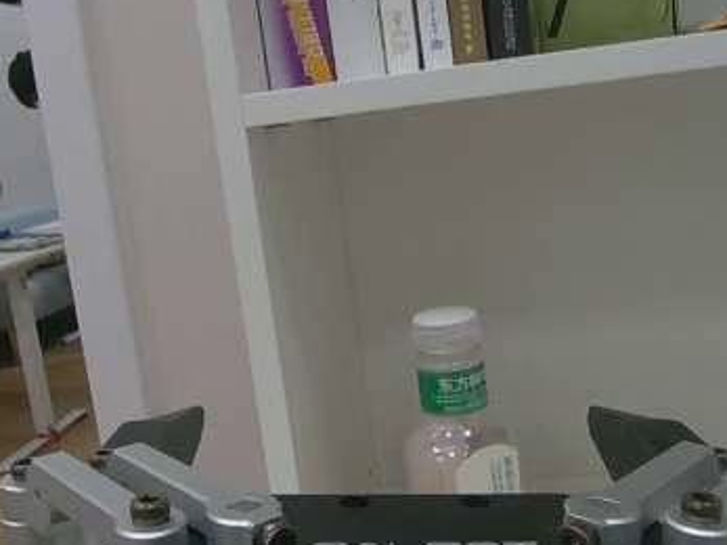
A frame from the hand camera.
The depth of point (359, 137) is 68.5 cm.
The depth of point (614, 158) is 65.7 cm.
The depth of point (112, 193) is 73.7 cm.
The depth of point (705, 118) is 64.0 cm.
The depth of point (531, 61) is 42.3 cm.
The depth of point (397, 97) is 43.8 cm.
